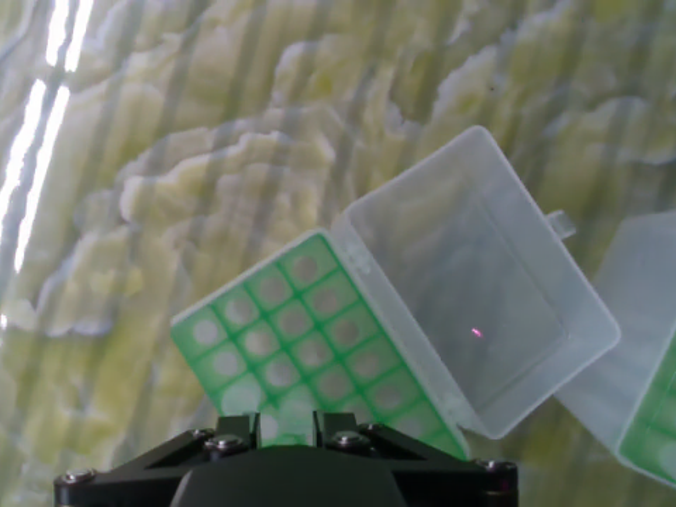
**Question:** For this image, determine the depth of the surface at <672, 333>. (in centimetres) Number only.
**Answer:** 29.3

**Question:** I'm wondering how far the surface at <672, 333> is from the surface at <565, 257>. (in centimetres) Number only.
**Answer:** 5.9

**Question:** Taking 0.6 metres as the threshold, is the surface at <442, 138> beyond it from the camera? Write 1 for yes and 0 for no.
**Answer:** 0

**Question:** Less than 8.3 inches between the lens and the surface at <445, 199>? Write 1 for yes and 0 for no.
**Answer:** 0

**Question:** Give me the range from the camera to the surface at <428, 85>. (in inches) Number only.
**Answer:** 16.3

